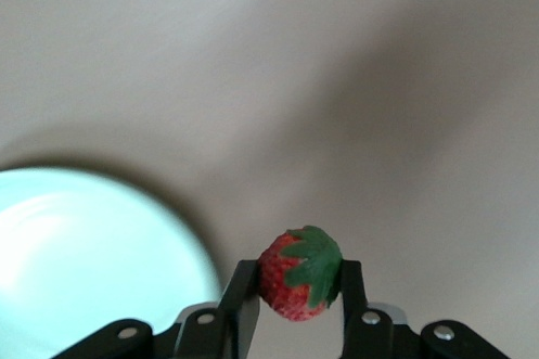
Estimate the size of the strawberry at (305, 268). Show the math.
True span ≈ 3.1 cm
Opposite edges: (271, 306), (332, 240)
Span in the image = √((332 - 271)² + (306 - 240)²) = 90 px
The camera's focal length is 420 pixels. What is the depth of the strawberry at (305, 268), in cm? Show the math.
Distance = focal length × true span / span in the image = 420 × 3.1 / 90 = 14.5 cm
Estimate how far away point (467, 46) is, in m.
0.255
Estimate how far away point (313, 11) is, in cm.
24.4
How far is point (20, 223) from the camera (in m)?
0.276
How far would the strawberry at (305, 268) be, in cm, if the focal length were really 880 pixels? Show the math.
Distance = focal length × true span / span in the image = 880 × 3.1 / 90 = 30.3 cm
